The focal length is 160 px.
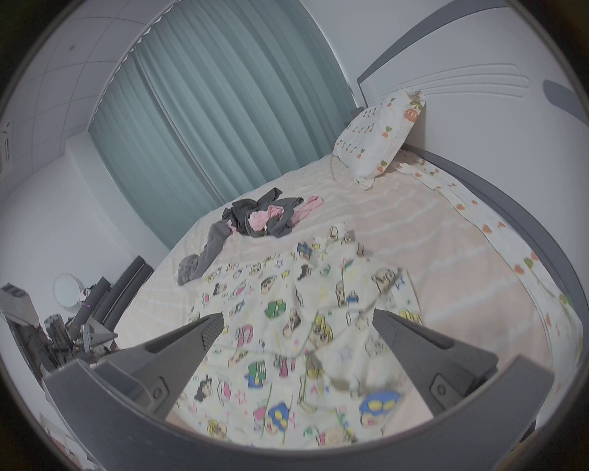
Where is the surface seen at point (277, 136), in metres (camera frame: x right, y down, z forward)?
(-0.153, -0.928, 1.335)

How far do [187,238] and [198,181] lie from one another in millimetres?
781

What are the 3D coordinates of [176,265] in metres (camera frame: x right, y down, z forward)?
(-0.727, 0.183, 0.838)

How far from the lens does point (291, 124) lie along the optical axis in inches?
49.75

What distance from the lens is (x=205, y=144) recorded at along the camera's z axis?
1.383 meters

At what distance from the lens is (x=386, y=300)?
0.721 feet

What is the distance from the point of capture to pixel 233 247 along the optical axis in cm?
63.7

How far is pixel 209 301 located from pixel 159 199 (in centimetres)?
226.5

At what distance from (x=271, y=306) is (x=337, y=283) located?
15.4 centimetres

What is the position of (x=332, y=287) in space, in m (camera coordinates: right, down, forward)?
(0.065, 0.087, 0.258)

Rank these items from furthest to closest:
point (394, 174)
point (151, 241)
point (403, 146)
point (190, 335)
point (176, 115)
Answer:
point (151, 241), point (176, 115), point (403, 146), point (394, 174), point (190, 335)

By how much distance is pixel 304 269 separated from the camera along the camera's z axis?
32.0 cm

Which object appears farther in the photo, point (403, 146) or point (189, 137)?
point (189, 137)

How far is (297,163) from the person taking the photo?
4.871ft

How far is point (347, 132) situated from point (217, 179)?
4.628 feet

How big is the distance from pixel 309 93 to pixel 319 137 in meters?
0.417

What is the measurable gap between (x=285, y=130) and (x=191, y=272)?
1.375 metres

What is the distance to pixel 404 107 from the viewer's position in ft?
1.237

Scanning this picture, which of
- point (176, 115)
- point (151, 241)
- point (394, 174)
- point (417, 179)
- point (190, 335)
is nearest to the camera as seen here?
point (190, 335)

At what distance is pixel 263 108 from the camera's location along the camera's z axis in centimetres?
117.6

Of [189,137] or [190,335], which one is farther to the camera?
[189,137]

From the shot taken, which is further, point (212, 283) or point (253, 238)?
point (253, 238)

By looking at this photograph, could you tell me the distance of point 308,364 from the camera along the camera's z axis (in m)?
0.193
